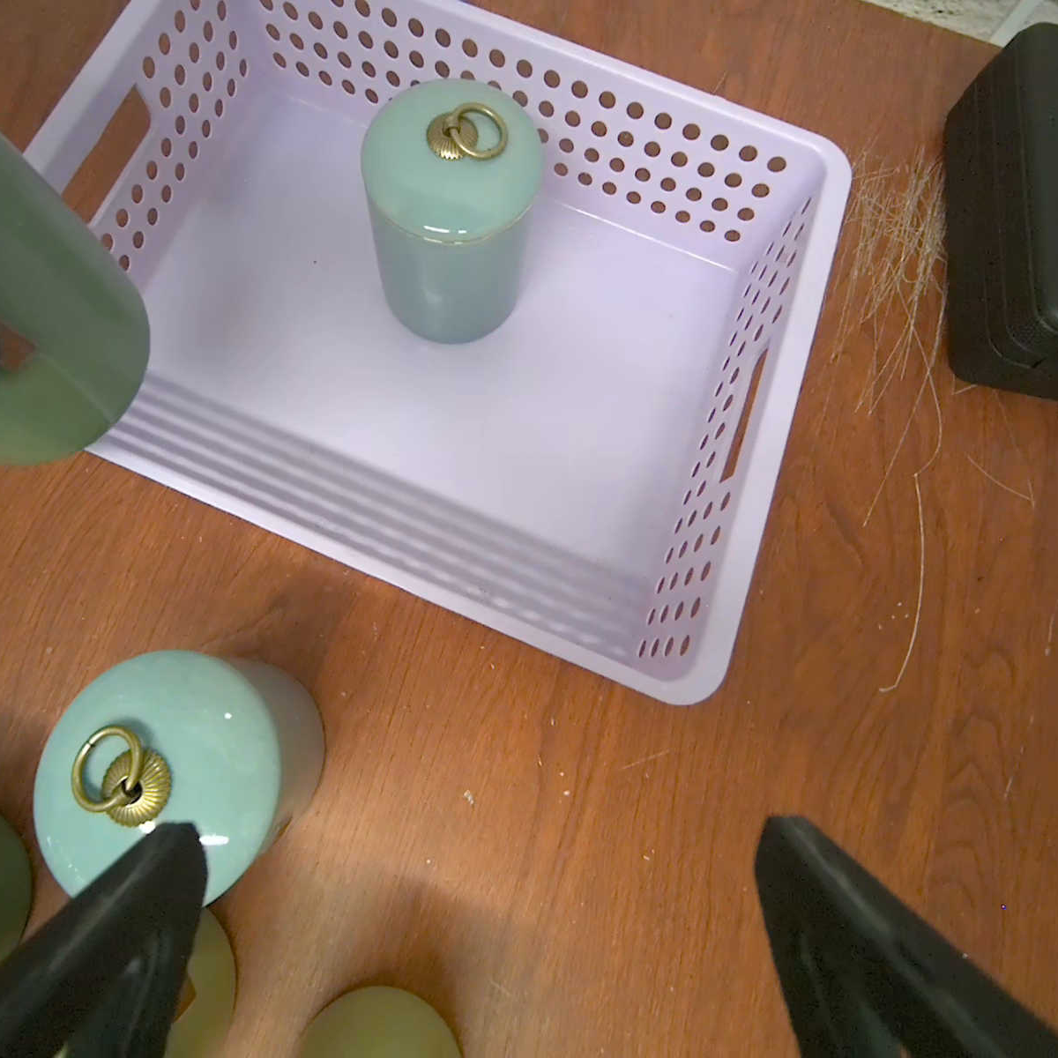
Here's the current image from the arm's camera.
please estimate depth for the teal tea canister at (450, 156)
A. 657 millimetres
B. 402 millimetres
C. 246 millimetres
C.
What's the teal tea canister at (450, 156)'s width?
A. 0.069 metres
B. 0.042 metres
A.
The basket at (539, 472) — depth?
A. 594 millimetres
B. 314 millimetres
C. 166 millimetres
B.
